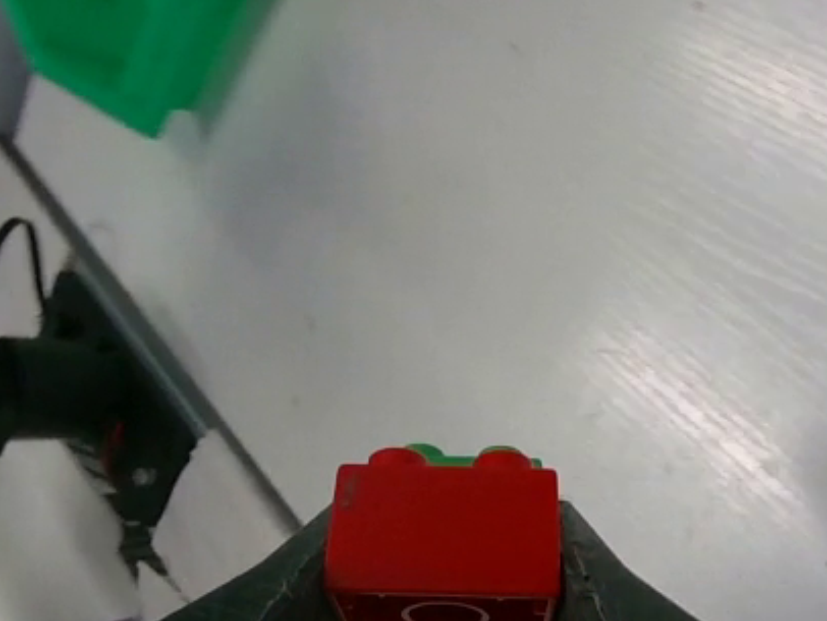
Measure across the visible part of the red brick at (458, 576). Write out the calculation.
Real size ≈ 3.2 cm
Edge pixels: (324, 576), (559, 576)
Size in the image = 559 - 324 = 235 px
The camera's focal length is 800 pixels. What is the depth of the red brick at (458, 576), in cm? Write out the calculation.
Distance from the camera = focal length × real size / size in the image = 800 × 3.2 / 235 = 10.9 cm
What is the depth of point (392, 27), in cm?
35.7
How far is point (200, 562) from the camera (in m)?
0.450
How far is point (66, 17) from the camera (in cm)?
45.1
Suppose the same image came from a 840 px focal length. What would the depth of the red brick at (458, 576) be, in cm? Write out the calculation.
Distance from the camera = focal length × real size / size in the image = 840 × 3.2 / 235 = 11.4 cm
